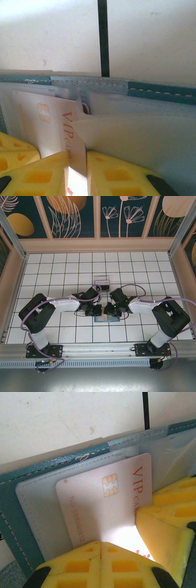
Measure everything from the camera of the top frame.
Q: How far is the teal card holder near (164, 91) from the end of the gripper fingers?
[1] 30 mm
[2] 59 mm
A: 2
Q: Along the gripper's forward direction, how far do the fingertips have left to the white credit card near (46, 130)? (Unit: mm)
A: 12 mm
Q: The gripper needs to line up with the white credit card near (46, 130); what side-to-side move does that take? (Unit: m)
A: 0.019 m to the left
